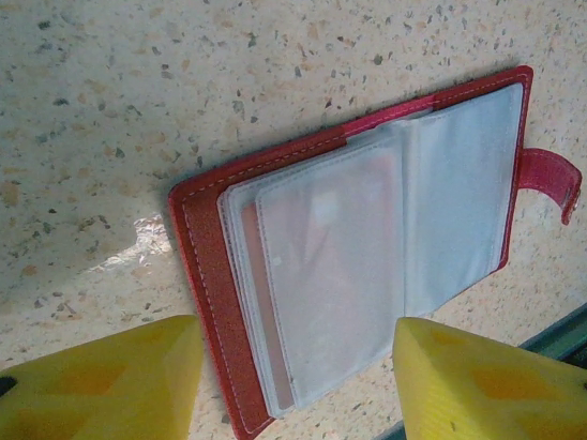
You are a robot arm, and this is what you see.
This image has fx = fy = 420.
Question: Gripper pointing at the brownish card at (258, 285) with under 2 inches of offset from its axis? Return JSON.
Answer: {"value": true}

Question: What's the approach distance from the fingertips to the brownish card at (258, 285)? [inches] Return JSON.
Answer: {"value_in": 1.2}

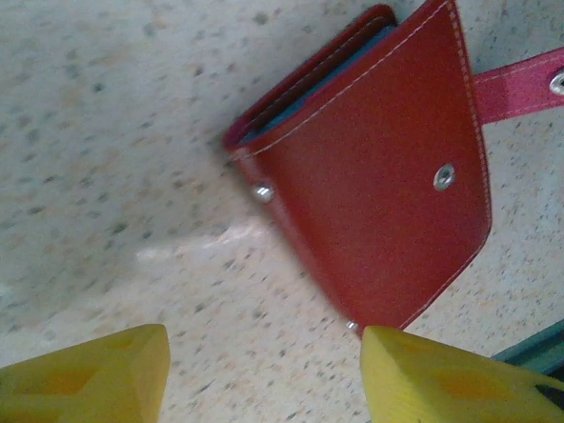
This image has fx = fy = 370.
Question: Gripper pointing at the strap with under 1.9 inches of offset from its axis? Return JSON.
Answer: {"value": false}

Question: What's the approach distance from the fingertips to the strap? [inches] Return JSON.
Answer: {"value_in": 2.5}

